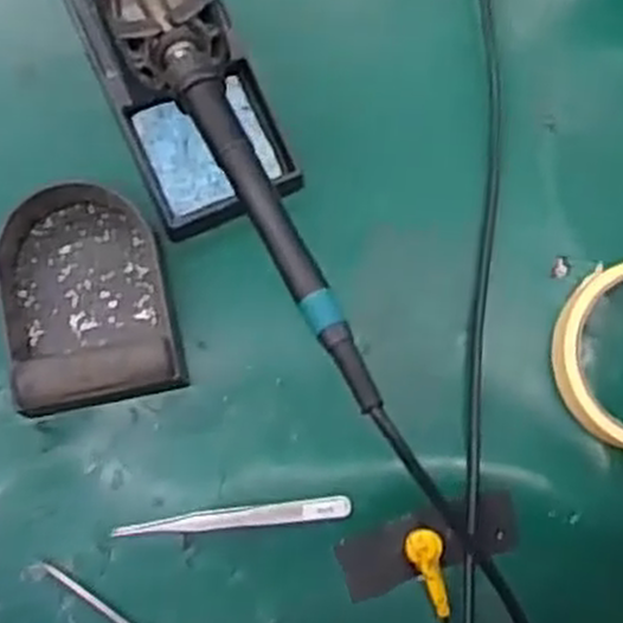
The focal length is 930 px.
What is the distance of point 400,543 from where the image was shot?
42.9 centimetres

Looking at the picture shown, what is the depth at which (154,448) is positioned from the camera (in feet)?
1.43

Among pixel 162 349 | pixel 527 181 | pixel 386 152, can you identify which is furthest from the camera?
pixel 386 152

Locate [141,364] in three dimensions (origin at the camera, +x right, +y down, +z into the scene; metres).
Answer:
(-0.074, 0.023, 0.401)

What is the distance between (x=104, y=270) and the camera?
439 mm

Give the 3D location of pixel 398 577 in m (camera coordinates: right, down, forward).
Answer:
(0.040, 0.123, 0.429)

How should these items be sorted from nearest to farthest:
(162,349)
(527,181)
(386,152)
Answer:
1. (162,349)
2. (527,181)
3. (386,152)

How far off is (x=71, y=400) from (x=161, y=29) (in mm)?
163

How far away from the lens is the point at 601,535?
435mm

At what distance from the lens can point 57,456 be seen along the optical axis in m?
0.43

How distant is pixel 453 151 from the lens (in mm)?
487

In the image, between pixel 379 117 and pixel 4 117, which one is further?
pixel 379 117

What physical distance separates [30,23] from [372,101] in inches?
7.09

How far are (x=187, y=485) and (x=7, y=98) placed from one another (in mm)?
208

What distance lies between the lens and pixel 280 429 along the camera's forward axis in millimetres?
436

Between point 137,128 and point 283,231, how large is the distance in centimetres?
12.5

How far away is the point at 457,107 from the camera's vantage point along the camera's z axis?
48.3cm

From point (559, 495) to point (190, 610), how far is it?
180 mm

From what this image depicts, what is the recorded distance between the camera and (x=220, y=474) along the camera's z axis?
0.43m

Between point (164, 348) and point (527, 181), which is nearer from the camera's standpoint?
point (164, 348)

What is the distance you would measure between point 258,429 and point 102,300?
9.5 centimetres

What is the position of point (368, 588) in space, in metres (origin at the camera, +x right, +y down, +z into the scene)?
(0.027, 0.128, 0.429)

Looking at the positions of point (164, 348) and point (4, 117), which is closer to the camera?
point (164, 348)
